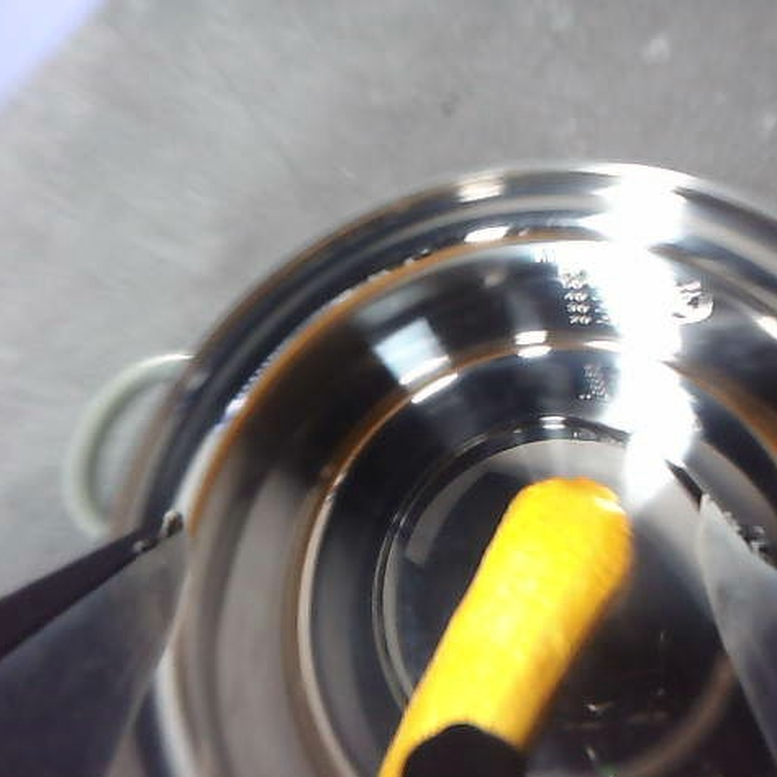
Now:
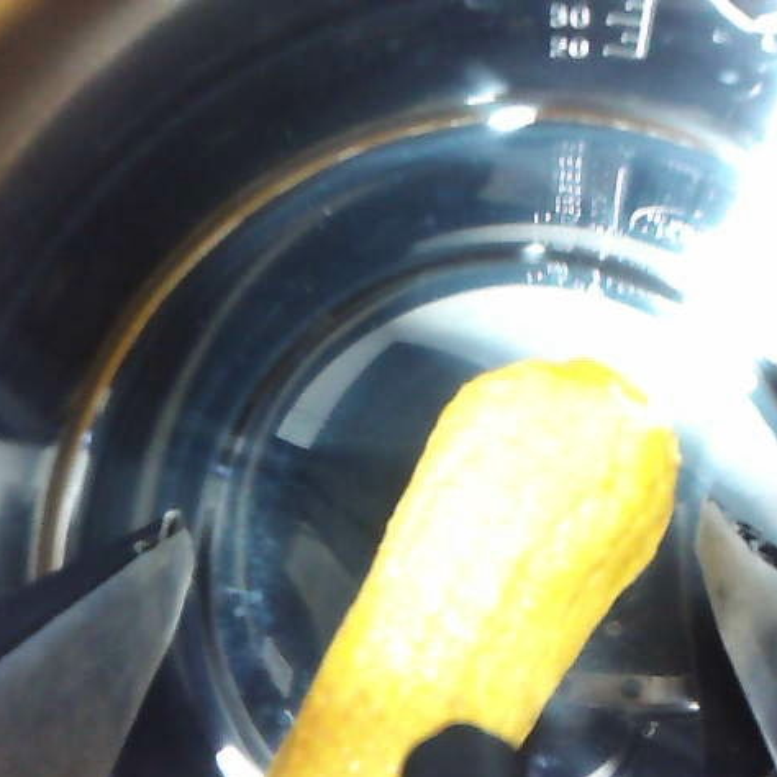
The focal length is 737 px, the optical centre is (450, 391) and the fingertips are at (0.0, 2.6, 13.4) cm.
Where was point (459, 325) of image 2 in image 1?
[520, 462]
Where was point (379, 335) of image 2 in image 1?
[479, 467]
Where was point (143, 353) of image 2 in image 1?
[362, 459]
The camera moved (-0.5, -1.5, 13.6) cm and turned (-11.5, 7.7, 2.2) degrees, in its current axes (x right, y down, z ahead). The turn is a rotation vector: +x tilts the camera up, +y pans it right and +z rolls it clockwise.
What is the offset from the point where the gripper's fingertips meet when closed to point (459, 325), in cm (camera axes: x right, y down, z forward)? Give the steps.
Same point in image 1: (520, 462)
Lens distortion: too large to triangulate
Estimated depth ≈ 16.0 cm
Right of the camera = (x − centre x) × depth ÷ focal length = (459 − 450) × 16.0 ÷ 737 = 0.2 cm
Down from the camera = (y − centre y) × depth ÷ focal length = (325 − 391) × 16.0 ÷ 737 = -1.4 cm
From the fingertips = (right, down, depth) − fingertips = (0.2, -1.4, 16.0) − (0.0, 2.6, 13.4) = (0.2, -4.0, 2.6) cm
If I closed now, would that point be between the fingertips? no
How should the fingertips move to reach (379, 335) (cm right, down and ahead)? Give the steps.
Same point in image 1: (479, 467)
Lens distortion: too large to triangulate
Estimated depth ≈ 16.3 cm
Right of the camera = (x − centre x) × depth ÷ focal length = (379 − 450) × 16.3 ÷ 737 = -1.6 cm
Down from the camera = (y − centre y) × depth ÷ focal length = (335 − 391) × 16.3 ÷ 737 = -1.2 cm
From the fingertips = (right, down, depth) − fingertips = (-1.6, -1.2, 16.3) − (0.0, 2.6, 13.4) = (-1.6, -3.8, 2.9) cm
If I closed now, would that point be between the fingertips? no
